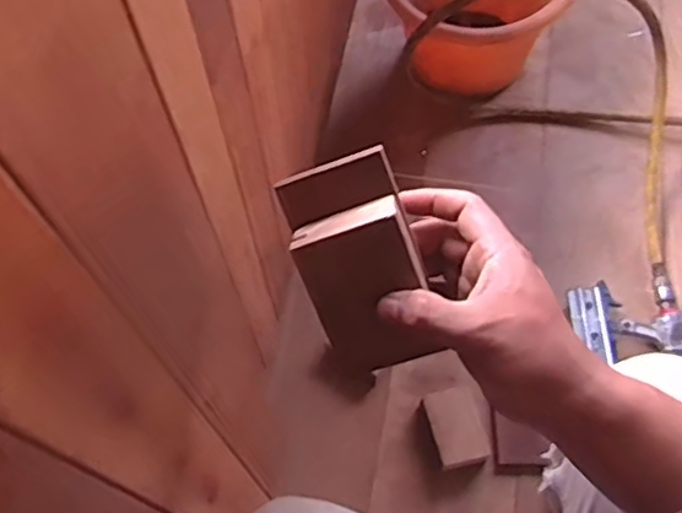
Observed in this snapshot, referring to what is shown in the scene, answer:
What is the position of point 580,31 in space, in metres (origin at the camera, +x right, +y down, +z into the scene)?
(0.387, -0.363, 1.151)

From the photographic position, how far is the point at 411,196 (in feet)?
1.367

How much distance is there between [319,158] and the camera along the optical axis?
3.402 feet

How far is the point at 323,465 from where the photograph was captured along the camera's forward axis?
85.5 centimetres

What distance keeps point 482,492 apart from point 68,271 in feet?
2.351

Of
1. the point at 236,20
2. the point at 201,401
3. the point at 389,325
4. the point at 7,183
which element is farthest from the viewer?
the point at 236,20

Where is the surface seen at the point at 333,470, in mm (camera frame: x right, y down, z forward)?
(-10, 260, 856)

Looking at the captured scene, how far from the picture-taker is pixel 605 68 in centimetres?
113.0

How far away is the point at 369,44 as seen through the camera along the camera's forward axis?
114.3 centimetres

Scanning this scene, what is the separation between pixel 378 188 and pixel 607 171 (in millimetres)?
769

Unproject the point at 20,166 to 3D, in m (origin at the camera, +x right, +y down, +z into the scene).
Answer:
(-0.101, -0.028, 0.223)

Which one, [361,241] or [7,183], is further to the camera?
[361,241]

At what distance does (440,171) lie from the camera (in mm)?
1077

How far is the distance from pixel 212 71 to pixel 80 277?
0.986 feet

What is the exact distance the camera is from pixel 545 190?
1.076m

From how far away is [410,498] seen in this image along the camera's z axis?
2.832ft

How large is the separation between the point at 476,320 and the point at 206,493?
0.903 feet

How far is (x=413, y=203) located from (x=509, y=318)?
9.6 centimetres

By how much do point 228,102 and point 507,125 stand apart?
2.011 feet

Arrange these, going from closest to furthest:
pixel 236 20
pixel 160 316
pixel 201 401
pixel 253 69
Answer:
pixel 160 316, pixel 201 401, pixel 236 20, pixel 253 69

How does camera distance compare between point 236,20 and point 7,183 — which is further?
point 236,20

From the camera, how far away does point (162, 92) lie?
43.8 cm

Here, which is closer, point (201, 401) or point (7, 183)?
point (7, 183)
